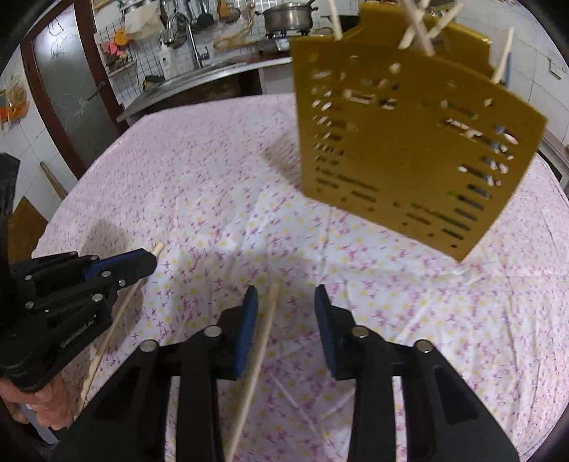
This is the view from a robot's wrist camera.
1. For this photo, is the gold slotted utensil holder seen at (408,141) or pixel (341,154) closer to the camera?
The gold slotted utensil holder seen at (408,141).
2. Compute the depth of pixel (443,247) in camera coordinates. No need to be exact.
139 millimetres.
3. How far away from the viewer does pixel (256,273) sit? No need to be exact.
148 millimetres.
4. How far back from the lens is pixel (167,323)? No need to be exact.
132 millimetres.
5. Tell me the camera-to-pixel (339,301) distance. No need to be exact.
130 millimetres.
